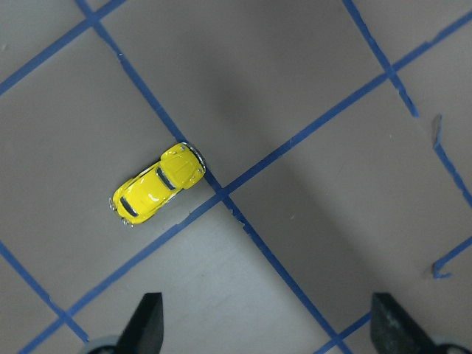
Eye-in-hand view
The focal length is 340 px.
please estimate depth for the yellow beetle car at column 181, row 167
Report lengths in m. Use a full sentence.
The z-distance from the camera to the yellow beetle car at column 181, row 167 is 0.349 m.

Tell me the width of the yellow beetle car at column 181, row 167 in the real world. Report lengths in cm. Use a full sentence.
A grasp on the yellow beetle car at column 181, row 167 requires a jaw opening of about 4.0 cm.

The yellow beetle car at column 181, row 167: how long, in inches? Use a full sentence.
End to end, the yellow beetle car at column 181, row 167 spans about 4.2 in.

